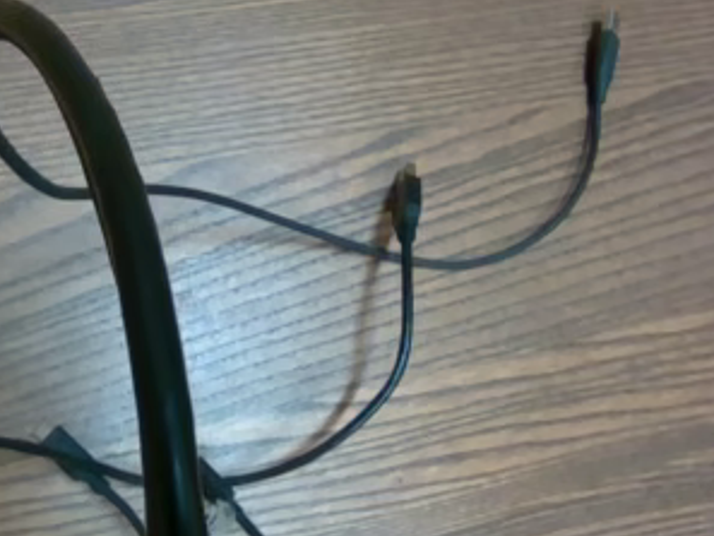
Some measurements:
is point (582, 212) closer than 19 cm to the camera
no

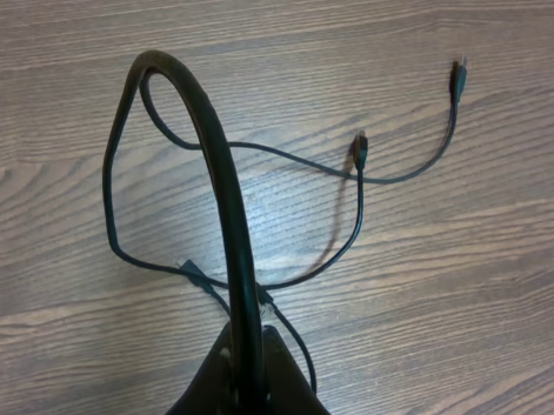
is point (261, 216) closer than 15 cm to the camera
no

